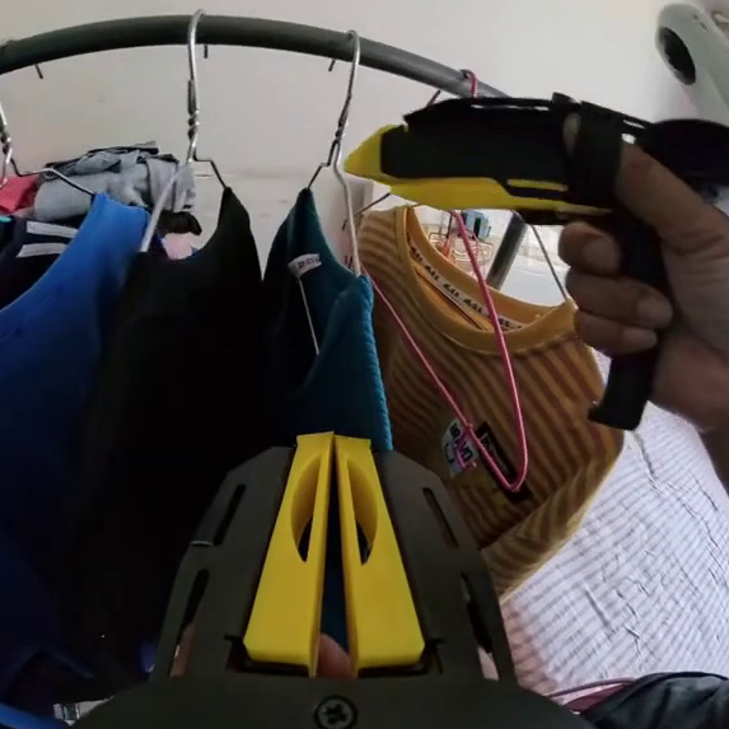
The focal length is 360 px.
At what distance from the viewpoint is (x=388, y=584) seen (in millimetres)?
66

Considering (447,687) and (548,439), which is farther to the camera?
(548,439)

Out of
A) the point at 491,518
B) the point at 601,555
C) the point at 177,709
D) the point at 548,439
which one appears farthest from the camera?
the point at 601,555

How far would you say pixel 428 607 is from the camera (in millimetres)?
61

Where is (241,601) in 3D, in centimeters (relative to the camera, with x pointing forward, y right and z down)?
(5.8, -2.4, 4.6)

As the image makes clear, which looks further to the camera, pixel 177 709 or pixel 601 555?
pixel 601 555

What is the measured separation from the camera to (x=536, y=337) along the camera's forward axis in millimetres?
445

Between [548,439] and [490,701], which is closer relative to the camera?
[490,701]

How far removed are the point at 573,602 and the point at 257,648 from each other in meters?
1.336

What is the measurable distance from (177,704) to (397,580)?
5.0cm

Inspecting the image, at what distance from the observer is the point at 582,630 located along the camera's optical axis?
83.7 centimetres

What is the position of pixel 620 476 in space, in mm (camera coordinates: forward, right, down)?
(1481, 1280, 477)

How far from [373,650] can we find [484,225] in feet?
5.880

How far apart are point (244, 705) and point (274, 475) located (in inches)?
2.46

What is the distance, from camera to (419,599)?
0.207ft

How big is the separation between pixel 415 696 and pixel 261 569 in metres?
0.042

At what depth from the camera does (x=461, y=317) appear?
0.537 metres

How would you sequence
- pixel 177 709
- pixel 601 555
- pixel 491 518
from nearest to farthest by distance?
pixel 177 709
pixel 491 518
pixel 601 555

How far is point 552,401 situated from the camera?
44.8 cm

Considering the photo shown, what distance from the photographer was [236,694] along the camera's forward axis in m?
0.037

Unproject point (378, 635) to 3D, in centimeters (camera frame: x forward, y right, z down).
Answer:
(5.6, 0.4, 5.1)

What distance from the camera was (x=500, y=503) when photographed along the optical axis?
0.535 meters

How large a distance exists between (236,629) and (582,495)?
0.508 m
